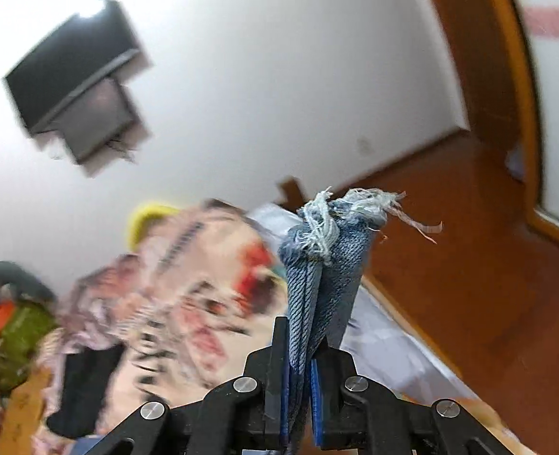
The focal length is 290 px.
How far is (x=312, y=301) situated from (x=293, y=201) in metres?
0.916

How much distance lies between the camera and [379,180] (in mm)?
1725

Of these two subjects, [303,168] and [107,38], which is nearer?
[107,38]

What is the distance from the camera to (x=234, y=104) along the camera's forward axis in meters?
1.417

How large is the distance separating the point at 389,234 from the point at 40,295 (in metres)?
2.033

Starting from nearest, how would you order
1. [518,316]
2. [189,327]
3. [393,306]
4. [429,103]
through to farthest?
[189,327], [393,306], [518,316], [429,103]

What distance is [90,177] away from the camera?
1.337 meters

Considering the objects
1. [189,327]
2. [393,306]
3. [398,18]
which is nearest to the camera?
[189,327]

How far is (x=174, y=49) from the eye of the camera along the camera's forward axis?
1221mm

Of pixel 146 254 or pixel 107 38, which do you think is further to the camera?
pixel 107 38

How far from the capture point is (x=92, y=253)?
147.8 centimetres

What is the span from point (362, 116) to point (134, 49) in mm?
1301

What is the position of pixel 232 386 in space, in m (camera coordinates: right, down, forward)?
(-0.014, 0.045, 0.075)

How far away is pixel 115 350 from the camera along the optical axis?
589 millimetres

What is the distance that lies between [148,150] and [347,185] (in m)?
1.150

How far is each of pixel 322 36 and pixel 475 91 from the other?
1.010 m

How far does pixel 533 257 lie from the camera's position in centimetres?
79.0

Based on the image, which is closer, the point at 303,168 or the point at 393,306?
the point at 393,306

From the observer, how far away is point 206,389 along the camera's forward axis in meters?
0.369

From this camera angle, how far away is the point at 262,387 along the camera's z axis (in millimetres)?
77

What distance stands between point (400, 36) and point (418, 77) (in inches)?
11.70

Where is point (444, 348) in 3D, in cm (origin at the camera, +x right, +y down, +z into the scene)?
(49.9, 35.6, 73.9)

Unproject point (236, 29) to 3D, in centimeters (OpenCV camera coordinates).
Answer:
(-22.8, -101.9, 125.8)
